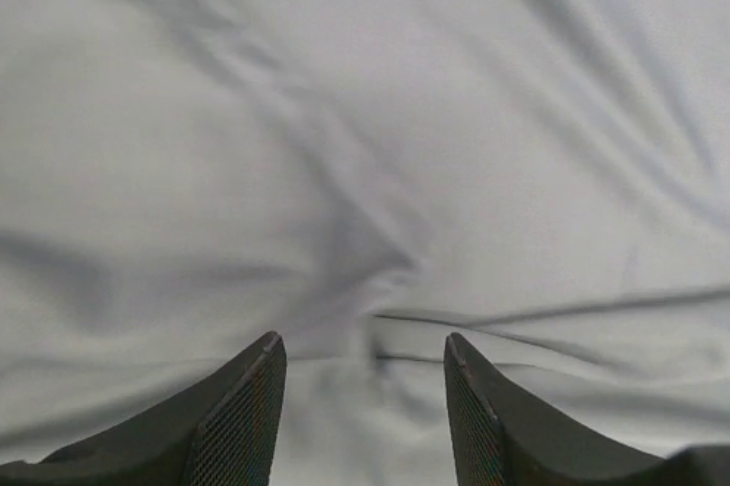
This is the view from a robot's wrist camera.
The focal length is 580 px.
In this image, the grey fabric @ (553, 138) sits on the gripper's right.
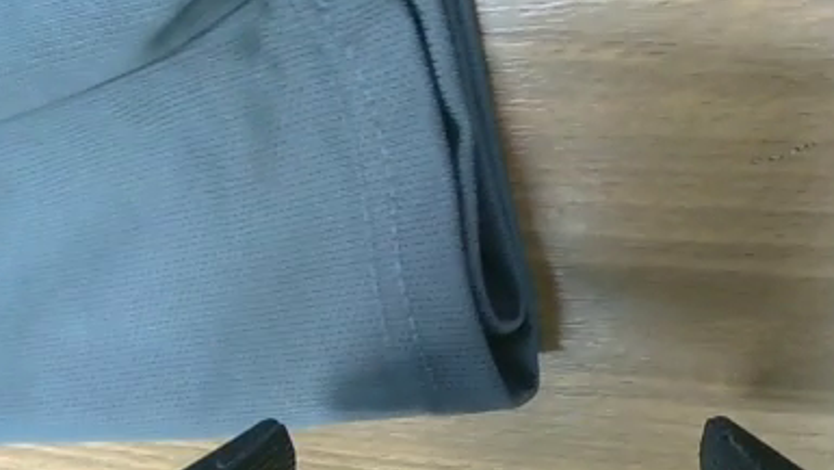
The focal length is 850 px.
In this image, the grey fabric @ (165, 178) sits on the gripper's left.
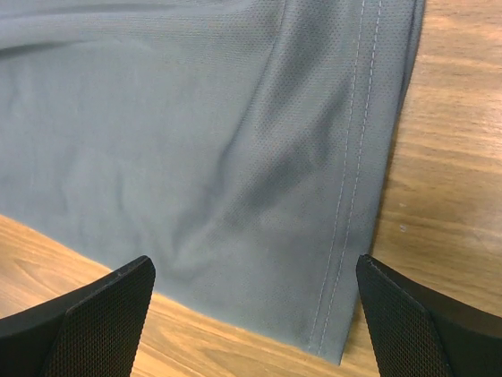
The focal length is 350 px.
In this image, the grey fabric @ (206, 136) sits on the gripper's left.
